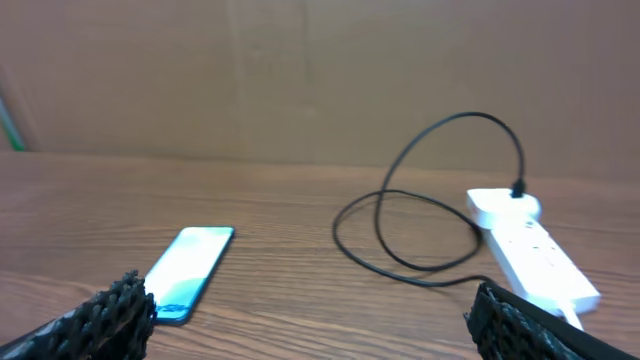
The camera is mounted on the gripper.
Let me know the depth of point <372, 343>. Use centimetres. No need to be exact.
28 cm

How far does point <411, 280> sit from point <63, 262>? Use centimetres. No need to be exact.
43 cm

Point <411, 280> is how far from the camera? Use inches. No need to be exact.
14 in

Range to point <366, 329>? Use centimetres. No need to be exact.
30 cm

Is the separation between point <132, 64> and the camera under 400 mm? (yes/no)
No

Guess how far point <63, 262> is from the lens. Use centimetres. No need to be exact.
41 cm

